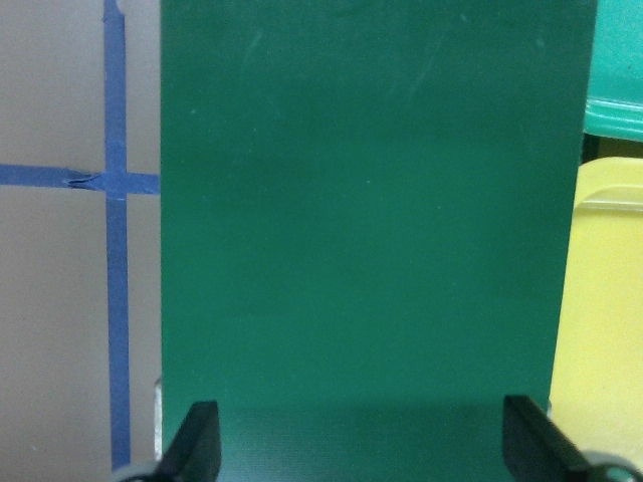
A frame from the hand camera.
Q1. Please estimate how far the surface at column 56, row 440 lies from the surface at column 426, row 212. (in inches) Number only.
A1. 9.0

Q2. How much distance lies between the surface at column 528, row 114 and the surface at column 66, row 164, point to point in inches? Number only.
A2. 8.2

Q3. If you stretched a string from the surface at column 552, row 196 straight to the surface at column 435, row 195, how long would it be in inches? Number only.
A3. 1.7

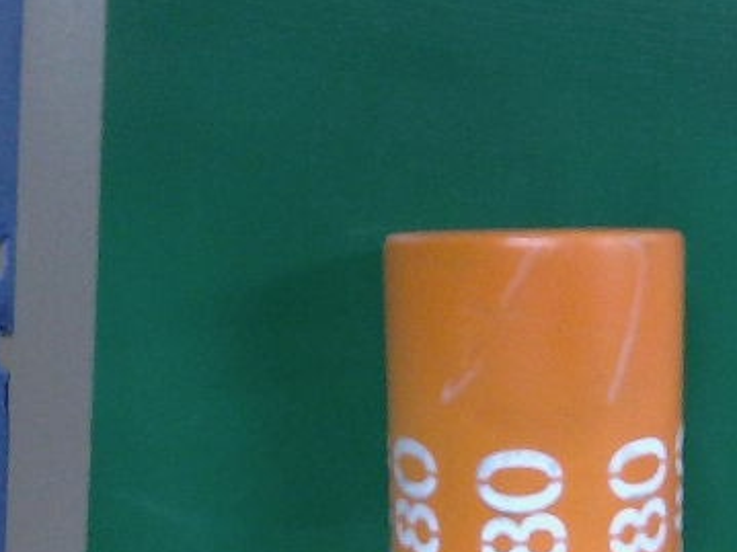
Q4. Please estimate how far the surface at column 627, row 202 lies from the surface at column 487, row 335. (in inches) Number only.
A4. 2.0

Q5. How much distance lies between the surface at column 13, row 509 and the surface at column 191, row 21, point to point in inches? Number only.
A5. 5.3

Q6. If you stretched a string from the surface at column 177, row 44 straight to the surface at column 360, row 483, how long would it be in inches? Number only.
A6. 3.1

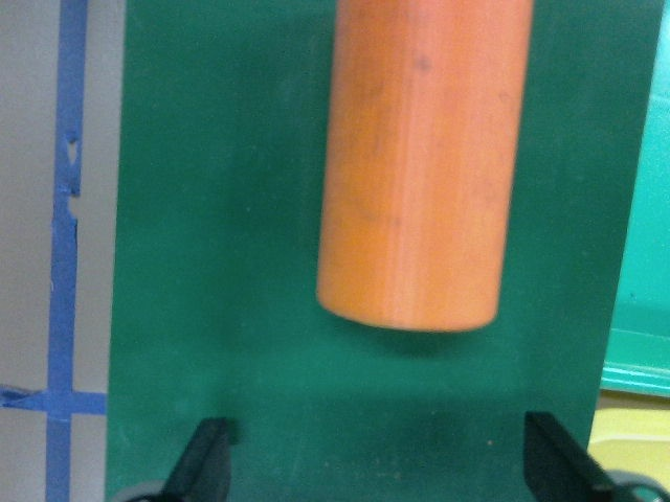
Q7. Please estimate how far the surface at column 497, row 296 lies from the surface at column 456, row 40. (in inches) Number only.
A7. 2.8

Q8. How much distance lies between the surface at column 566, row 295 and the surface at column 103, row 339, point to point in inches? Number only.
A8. 7.1

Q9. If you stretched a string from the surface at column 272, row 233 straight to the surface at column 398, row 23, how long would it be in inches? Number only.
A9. 2.5

